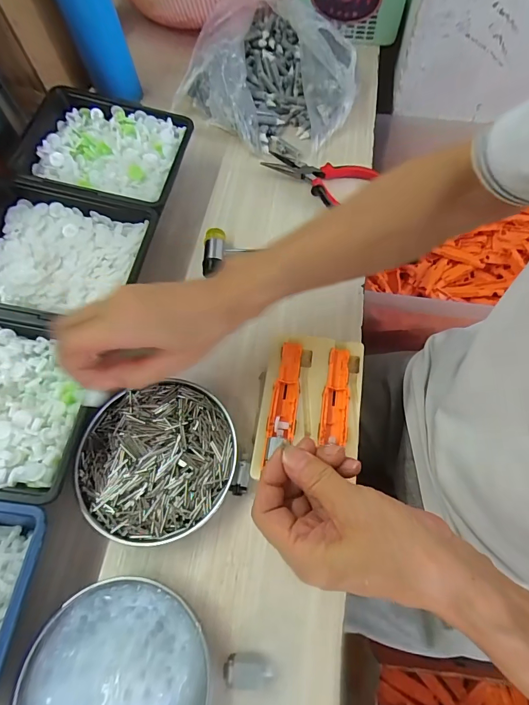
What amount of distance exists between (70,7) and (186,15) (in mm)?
198

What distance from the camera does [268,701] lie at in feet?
0.94

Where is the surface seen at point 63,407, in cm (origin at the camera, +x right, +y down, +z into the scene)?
(-16.8, 4.6, 34.1)

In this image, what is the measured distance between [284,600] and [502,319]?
27.6cm

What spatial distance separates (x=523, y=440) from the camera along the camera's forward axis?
1.058 feet

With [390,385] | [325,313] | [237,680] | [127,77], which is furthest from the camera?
[127,77]

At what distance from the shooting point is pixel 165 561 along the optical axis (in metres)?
0.33

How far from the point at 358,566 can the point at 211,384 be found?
8.63 inches

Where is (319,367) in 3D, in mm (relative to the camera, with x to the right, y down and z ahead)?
(55, 13, 373)

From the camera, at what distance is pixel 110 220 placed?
41.8cm

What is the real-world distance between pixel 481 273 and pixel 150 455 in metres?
0.65

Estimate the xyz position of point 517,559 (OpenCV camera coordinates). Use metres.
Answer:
(0.221, 0.179, 0.328)

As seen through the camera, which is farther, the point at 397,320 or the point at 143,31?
the point at 143,31

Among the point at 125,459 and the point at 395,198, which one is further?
the point at 125,459

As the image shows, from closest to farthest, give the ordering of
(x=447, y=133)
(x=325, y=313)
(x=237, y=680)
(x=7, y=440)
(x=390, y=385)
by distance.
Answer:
(x=237, y=680) < (x=7, y=440) < (x=325, y=313) < (x=390, y=385) < (x=447, y=133)

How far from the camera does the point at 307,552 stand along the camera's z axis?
0.745 feet

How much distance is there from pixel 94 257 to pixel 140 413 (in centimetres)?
16.9

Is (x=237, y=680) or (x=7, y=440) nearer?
(x=237, y=680)

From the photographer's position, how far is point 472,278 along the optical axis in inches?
27.11

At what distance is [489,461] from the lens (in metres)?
0.35

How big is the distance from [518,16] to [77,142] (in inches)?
23.01

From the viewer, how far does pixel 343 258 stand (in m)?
0.32

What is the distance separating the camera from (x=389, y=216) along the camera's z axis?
29.6 centimetres
